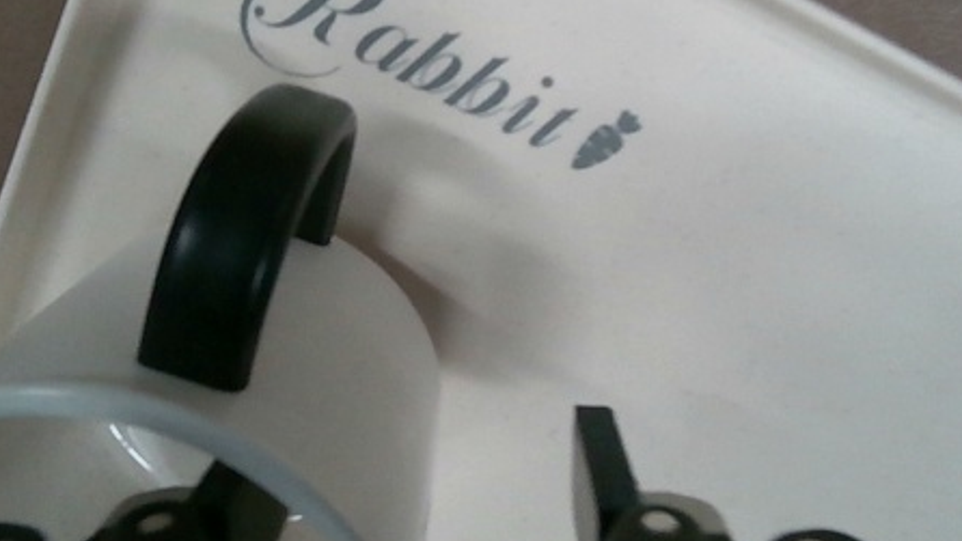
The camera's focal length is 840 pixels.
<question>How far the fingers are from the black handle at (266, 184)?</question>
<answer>7.9 centimetres.</answer>
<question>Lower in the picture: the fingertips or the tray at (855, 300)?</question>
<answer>The fingertips.</answer>
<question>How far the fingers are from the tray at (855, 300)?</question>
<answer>10.2 centimetres.</answer>
